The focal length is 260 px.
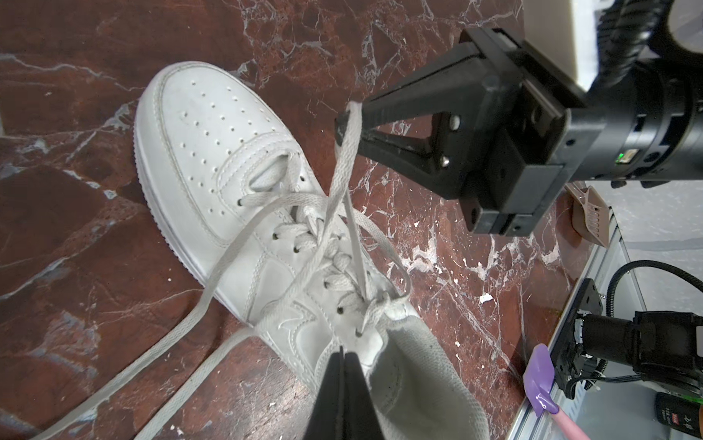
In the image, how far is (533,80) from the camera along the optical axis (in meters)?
0.119

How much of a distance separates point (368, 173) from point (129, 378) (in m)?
0.233

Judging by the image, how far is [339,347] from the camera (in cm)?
13.1

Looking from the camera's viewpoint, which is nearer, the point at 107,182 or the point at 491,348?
the point at 107,182

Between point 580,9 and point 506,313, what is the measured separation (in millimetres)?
354

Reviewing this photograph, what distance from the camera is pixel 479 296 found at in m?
0.339

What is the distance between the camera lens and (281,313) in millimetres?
145

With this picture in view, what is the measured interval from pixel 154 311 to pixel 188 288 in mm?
23

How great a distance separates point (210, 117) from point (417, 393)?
0.718ft

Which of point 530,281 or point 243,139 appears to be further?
point 530,281

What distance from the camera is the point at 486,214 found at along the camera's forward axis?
0.425 ft

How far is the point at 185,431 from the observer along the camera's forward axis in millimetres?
168

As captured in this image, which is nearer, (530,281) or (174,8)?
(174,8)

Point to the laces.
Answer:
(338,177)

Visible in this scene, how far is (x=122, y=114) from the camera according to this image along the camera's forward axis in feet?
0.548

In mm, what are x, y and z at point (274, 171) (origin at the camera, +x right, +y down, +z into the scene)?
(-44, -26, 147)

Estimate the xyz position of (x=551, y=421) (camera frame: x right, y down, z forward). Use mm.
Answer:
(292, 276, 386)

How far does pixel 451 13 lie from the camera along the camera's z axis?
0.365 m
